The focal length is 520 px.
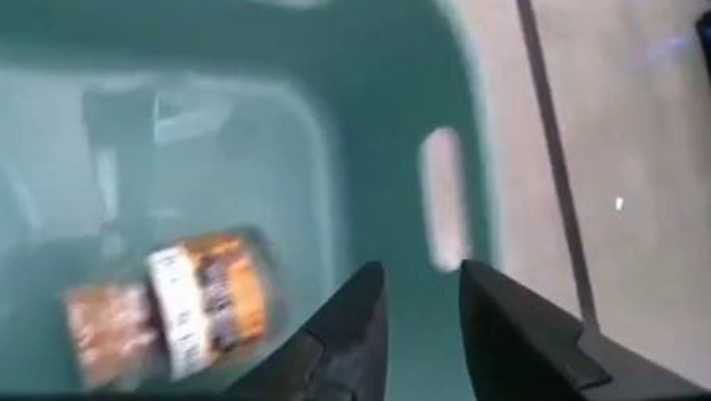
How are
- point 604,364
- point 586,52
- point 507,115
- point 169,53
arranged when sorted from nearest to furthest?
1. point 604,364
2. point 169,53
3. point 507,115
4. point 586,52

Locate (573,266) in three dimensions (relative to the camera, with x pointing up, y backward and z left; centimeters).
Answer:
(-20.0, -156.7, -66.1)

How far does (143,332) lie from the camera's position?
142 mm

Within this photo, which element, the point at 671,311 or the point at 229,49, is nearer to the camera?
the point at 229,49

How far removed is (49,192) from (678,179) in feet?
7.289

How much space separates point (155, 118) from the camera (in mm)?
187

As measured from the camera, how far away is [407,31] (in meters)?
0.178

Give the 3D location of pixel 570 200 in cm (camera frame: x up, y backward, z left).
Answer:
(0.0, -160.2, -66.5)

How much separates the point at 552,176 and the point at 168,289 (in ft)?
5.170

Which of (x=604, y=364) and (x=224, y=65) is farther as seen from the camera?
(x=224, y=65)

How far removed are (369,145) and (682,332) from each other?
2059mm

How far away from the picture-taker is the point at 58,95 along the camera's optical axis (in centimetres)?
17.2

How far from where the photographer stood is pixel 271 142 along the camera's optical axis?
0.681 ft

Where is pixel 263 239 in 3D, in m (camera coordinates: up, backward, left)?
(-0.014, -0.196, 0.035)

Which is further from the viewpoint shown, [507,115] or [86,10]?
[507,115]

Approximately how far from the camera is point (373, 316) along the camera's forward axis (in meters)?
0.081

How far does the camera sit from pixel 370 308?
82 mm

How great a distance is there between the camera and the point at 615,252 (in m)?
1.683

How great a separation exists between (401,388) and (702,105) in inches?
97.45

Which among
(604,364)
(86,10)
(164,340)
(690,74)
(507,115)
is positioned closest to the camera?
(604,364)

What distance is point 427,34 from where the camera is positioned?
173 millimetres

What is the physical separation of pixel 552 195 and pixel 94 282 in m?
1.555

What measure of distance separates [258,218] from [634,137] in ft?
6.391
